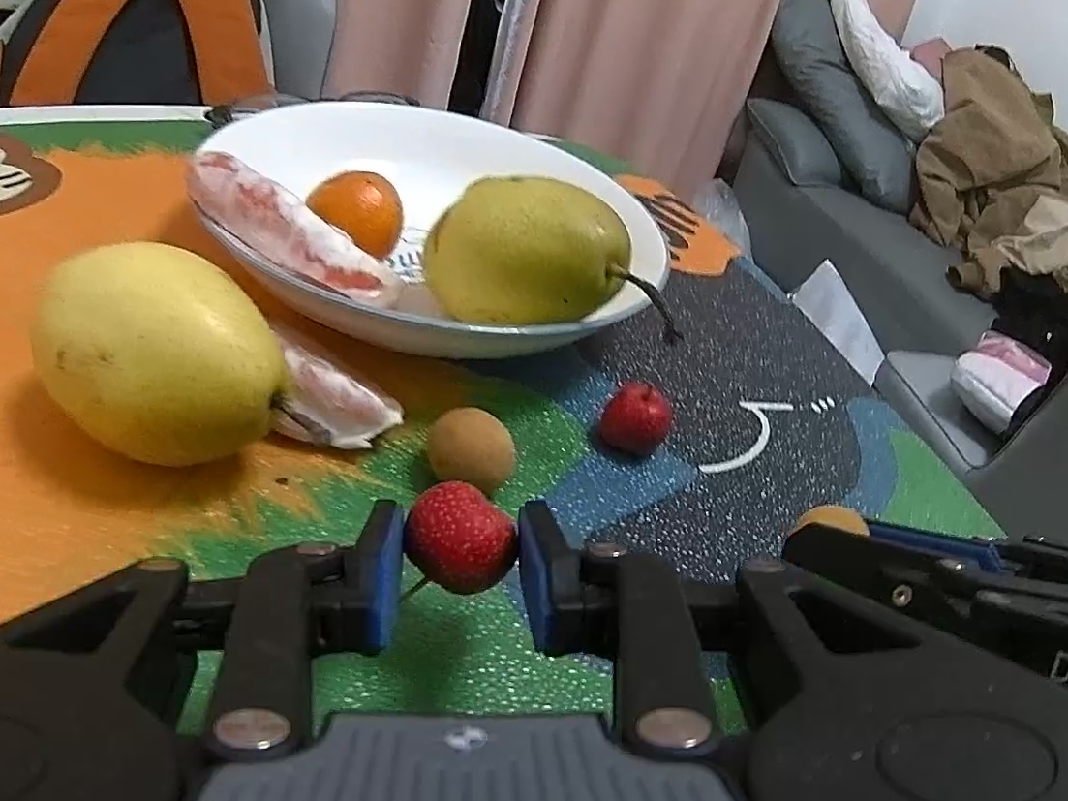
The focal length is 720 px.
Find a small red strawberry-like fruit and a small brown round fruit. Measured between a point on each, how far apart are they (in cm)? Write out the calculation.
Small red strawberry-like fruit: at (462, 546), depth ≈ 13.2 cm
Small brown round fruit: at (468, 442), depth ≈ 21.0 cm
Difference in the image plane ≈ 1.0 cm
Depth difference = 21.0 - 13.2 = 7.8 cm
Straight-line distance = √(difference in the image plane² + depth difference²) = √(1.0² + 7.8²) = 7.9 cm
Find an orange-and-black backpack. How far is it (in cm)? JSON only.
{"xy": [112, 30], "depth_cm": 59.3}
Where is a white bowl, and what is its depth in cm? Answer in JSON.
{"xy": [430, 153], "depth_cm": 37.1}
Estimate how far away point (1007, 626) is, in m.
0.099
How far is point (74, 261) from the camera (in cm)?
18.1
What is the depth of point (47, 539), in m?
0.169
